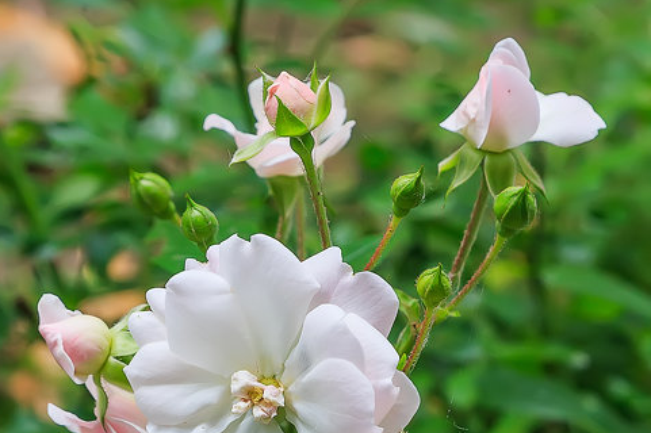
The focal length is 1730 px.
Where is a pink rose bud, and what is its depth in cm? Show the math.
Pixel: (519, 107)
Edges: (466, 96), (604, 126)
Span in the image = √((604 − 466)² + (126 − 96)²) = 141 px
Real span ≈ 2.8 cm
Distance = focal length × real span ÷ span in the image = 1730 × 2.8 ÷ 141 = 34.4 cm
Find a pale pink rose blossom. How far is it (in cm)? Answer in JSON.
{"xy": [267, 379], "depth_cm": 33.5}
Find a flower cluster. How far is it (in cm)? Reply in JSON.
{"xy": [290, 332], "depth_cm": 32.7}
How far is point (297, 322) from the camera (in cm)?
32.5
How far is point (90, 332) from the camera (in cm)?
33.1
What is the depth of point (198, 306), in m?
0.32
